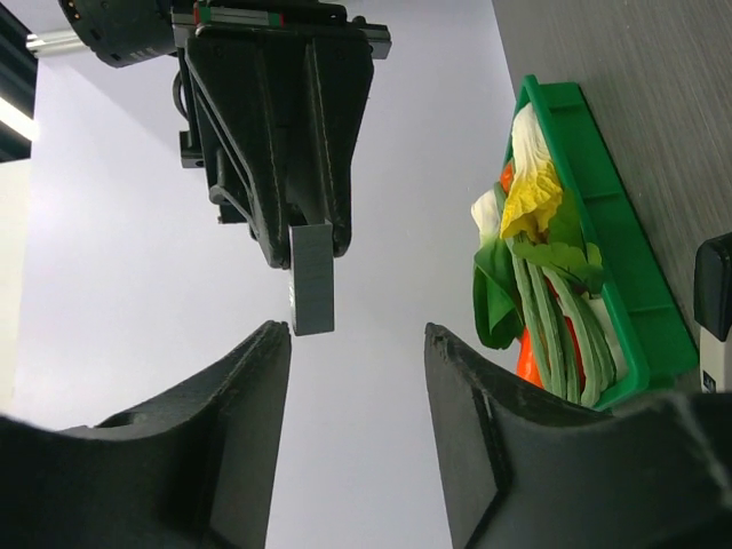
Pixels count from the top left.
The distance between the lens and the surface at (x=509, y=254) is 544 millimetres.
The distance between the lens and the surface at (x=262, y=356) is 111 millimetres.
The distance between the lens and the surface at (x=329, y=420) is 664 millimetres.
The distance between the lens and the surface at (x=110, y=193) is 788 millimetres.
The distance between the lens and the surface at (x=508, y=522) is 70 millimetres.
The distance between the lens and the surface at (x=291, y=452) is 656 millimetres.
